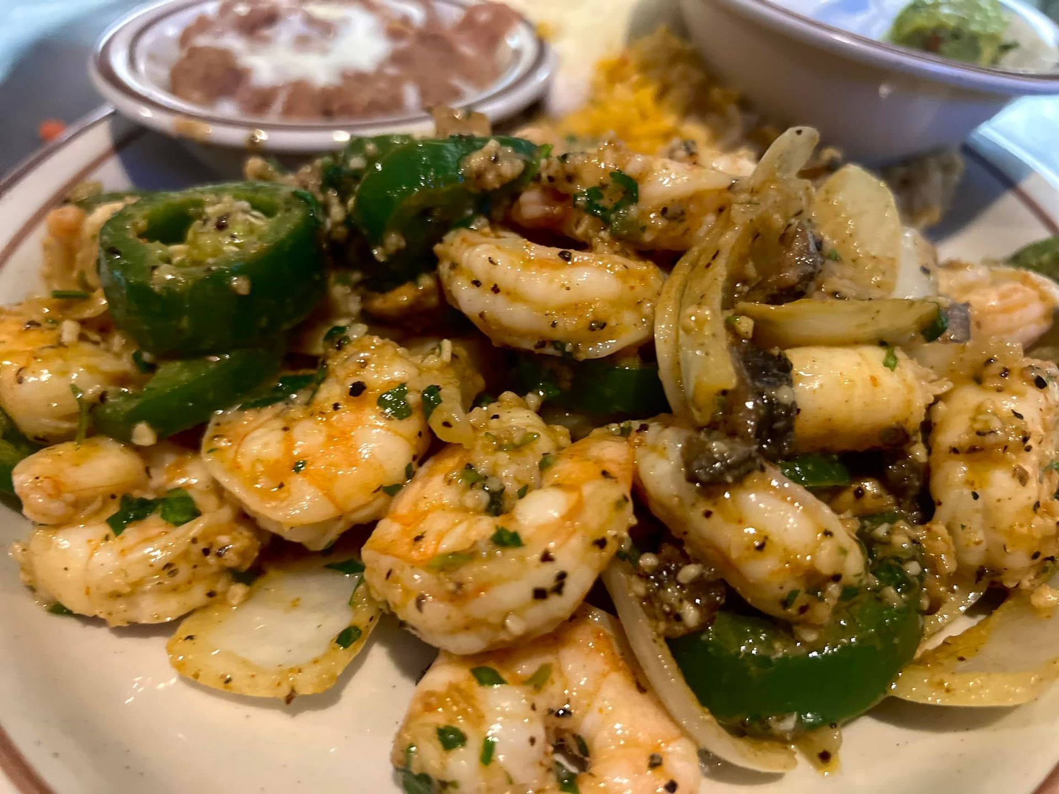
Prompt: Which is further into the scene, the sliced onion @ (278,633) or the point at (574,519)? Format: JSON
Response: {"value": "sliced onion @ (278,633)"}

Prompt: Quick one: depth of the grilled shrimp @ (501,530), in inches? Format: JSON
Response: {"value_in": 6.3}

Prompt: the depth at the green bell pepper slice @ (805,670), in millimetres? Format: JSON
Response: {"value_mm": 170}

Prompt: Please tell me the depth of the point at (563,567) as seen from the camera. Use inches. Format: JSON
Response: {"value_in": 6.3}

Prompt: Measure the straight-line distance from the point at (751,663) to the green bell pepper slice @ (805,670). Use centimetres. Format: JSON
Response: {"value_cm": 0.9}

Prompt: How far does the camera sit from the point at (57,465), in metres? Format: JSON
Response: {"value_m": 0.187}

